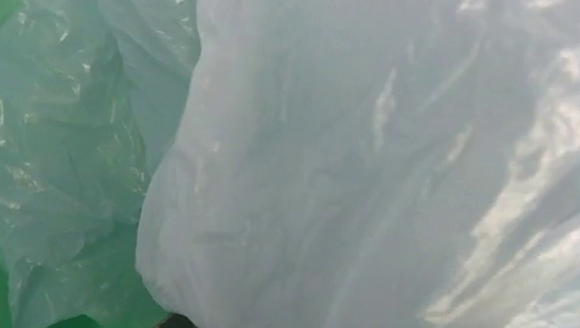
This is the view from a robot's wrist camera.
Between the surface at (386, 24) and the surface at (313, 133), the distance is 2 cm.
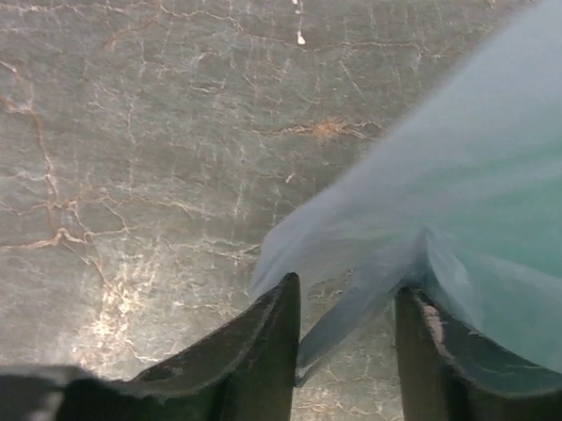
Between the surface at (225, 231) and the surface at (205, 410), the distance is 20 cm.
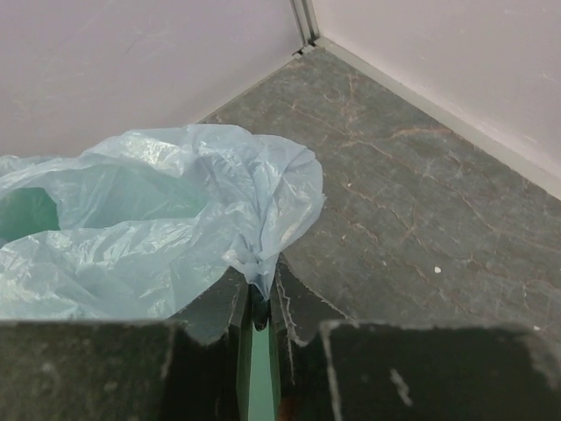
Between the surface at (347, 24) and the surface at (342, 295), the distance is 46 cm.
